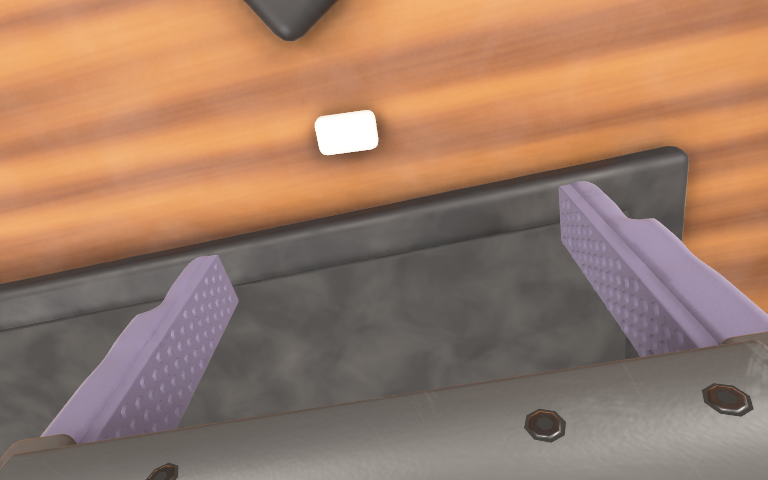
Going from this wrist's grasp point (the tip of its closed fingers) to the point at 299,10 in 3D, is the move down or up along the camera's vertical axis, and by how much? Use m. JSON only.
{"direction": "up", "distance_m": 0.124}

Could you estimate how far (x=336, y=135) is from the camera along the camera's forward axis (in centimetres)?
28.6

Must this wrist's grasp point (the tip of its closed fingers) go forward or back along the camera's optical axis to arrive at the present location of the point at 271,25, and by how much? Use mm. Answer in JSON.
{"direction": "forward", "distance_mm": 98}

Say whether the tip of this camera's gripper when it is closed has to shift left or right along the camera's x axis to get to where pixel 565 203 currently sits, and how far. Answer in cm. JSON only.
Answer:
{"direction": "right", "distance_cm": 5.2}

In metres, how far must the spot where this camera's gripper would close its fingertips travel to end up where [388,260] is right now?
0.162

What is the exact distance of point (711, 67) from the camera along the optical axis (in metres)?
0.278

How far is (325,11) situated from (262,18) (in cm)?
3.4

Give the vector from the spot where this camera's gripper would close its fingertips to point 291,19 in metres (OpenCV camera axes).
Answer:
(-0.050, -0.120, 0.094)

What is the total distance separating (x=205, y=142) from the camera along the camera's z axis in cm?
30.3

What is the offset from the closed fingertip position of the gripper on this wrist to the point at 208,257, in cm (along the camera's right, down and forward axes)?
(-5.9, 0.3, 0.0)

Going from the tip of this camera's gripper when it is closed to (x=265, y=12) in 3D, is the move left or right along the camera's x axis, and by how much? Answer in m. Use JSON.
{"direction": "left", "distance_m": 0.064}

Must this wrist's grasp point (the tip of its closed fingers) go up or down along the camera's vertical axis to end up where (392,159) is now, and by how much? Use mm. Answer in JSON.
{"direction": "up", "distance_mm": 56}

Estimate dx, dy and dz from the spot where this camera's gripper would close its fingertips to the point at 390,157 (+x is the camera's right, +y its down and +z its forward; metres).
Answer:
(0.003, -0.057, 0.154)

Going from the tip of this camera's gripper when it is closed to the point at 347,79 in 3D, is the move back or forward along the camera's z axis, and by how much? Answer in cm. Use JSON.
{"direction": "forward", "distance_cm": 13.1}

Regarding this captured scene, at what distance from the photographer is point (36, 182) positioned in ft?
1.042

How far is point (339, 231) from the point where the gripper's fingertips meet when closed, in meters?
0.160

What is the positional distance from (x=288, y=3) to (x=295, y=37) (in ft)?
0.058

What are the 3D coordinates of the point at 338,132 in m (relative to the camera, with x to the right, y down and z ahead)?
(-0.028, -0.066, 0.285)

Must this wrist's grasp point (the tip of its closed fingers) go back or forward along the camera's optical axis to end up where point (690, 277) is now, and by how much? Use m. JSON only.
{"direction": "back", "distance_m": 0.062}

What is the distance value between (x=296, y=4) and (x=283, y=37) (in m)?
0.019
